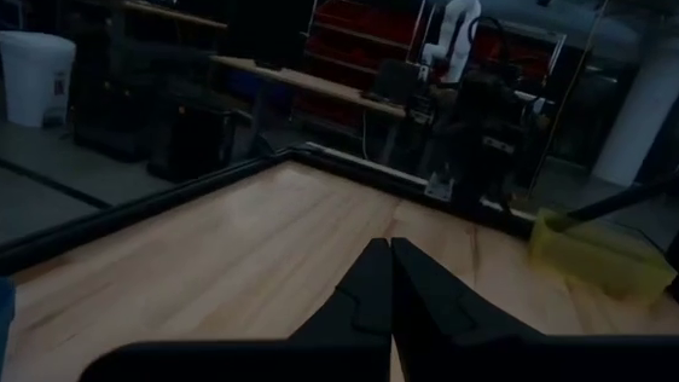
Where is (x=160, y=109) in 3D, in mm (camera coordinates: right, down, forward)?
(-1135, -518, 2513)

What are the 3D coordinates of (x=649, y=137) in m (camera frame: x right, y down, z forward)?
(3.573, -0.620, 4.312)

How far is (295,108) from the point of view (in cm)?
407.2

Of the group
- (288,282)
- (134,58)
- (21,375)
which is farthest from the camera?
(134,58)

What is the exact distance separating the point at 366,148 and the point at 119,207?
2960mm

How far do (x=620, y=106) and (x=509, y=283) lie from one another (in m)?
4.986

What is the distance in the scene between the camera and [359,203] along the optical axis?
26.42 inches

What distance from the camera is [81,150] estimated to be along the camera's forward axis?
8.837ft

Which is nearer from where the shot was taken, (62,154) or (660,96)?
(62,154)

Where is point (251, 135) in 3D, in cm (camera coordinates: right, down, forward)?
(-81.0, -51.2, 366.9)

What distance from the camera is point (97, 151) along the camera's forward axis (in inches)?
107.50

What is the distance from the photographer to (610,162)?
449.3cm

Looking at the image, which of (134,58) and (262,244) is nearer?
(262,244)

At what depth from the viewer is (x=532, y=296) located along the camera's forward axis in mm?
506

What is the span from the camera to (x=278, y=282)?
1.340 ft

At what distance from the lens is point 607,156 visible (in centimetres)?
449.2

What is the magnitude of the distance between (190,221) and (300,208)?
0.541ft

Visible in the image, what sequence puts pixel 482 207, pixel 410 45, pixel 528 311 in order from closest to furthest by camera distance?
pixel 528 311
pixel 482 207
pixel 410 45

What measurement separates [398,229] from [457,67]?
2.165 meters

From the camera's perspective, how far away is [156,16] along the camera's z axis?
329.2cm

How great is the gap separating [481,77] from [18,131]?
326.0 centimetres

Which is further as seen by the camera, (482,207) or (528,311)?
(482,207)

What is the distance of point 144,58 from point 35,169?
1.367m
